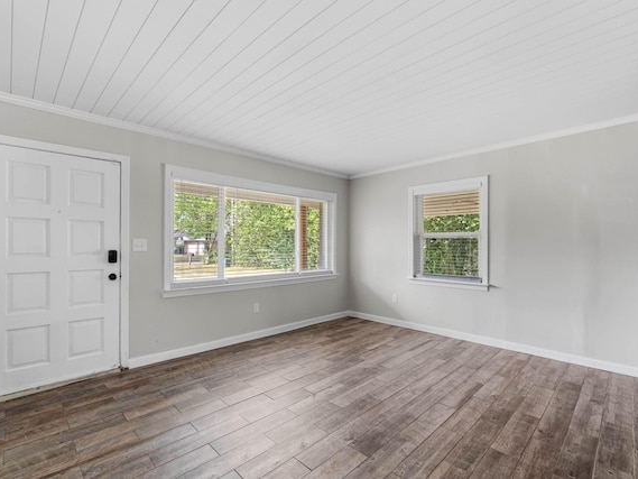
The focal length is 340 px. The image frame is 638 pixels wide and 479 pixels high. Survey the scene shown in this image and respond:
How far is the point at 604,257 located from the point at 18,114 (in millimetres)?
5448

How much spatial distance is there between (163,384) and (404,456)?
2.09 m

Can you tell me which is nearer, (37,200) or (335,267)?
(37,200)

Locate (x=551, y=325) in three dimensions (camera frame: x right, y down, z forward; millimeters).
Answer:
(2494, 931, 3738)

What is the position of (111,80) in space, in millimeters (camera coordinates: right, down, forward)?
(-1515, -1160, 2446)

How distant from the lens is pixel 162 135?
11.6 feet

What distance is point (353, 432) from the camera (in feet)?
7.40

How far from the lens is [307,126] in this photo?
339cm

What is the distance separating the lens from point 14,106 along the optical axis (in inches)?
107

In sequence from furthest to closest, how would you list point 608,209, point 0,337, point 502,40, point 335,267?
1. point 335,267
2. point 608,209
3. point 0,337
4. point 502,40

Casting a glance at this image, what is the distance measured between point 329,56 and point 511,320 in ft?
11.6

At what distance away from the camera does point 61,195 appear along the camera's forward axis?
9.59 feet

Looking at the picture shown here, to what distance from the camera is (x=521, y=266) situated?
3.92m

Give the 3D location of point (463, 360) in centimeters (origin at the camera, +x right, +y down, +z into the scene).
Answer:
(152, 127, 363)

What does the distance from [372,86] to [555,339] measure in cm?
327

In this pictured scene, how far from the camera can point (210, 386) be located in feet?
9.60

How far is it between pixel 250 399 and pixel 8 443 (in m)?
1.52

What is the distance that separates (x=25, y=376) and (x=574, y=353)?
5136 millimetres

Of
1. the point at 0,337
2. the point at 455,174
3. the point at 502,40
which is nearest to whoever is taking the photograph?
the point at 502,40

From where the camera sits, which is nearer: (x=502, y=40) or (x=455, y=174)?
(x=502, y=40)

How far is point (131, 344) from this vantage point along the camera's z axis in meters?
3.34

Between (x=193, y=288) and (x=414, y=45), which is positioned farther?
(x=193, y=288)

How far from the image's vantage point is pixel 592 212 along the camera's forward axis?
3.48 m
